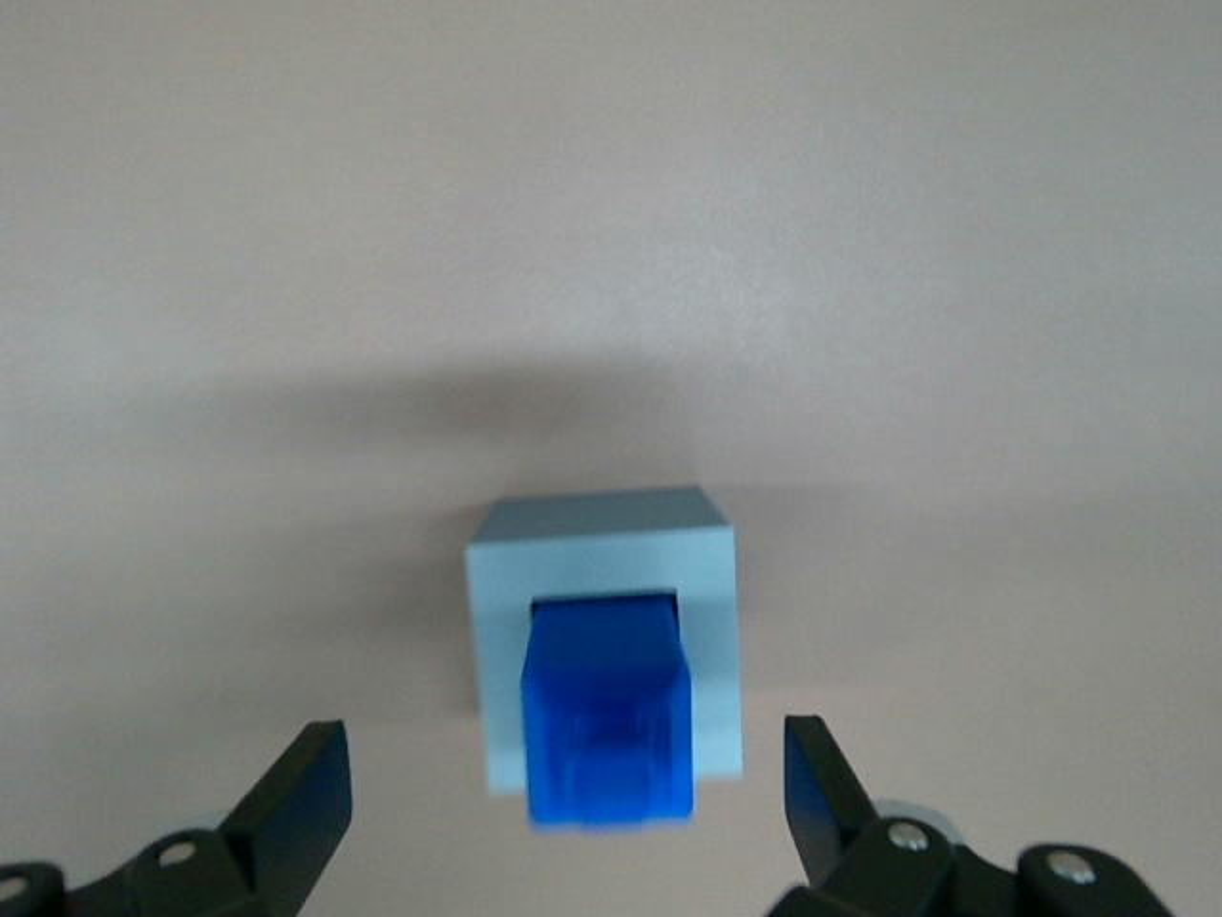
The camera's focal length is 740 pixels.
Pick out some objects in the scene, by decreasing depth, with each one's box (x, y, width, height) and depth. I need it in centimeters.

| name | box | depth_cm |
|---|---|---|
| light blue square box | [466, 487, 277, 308] | 25.5 |
| blue block | [521, 594, 172, 233] | 19.9 |

